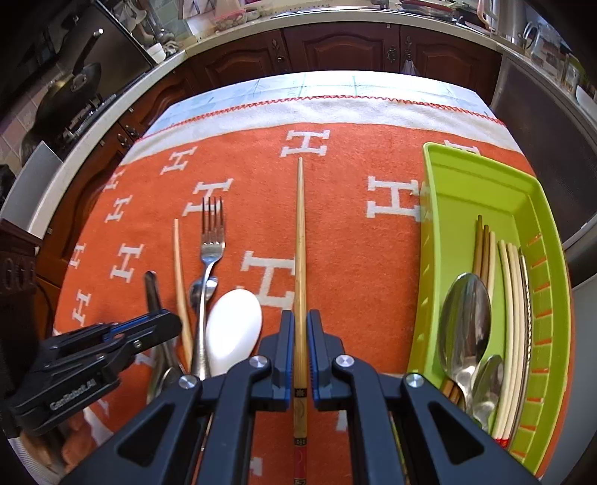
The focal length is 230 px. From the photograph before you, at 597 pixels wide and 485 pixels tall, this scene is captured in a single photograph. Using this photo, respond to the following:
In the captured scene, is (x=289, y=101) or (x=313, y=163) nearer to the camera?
(x=313, y=163)

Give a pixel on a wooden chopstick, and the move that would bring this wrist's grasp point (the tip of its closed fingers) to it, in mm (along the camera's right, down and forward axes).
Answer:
[299,238], offset (-1, -49, 17)

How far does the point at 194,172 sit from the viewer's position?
0.234 m

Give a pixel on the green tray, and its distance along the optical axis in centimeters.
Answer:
(485, 186), 13.4 centimeters

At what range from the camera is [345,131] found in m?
0.214

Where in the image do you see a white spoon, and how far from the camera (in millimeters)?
(233, 328), 136 millimeters

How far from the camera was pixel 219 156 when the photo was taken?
23.5 cm

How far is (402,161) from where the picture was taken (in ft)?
0.606

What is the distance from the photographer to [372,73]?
28.9 centimetres

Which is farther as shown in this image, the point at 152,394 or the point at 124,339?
the point at 152,394

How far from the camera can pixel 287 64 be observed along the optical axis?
0.559m

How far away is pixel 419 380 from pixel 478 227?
14.1 centimetres

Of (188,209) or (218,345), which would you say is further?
(188,209)

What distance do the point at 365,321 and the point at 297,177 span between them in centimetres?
12.1

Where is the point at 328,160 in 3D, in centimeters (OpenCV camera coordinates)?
(2.8, -9.0, 19.9)

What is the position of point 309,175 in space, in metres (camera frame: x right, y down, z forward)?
(0.009, -0.073, 0.195)

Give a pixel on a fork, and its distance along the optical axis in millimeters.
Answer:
(211,238), 185 millimeters

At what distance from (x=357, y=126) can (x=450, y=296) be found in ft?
0.664

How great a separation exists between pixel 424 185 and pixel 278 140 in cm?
15.9

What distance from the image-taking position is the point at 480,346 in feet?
0.296

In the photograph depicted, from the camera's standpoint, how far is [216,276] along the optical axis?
17.0cm
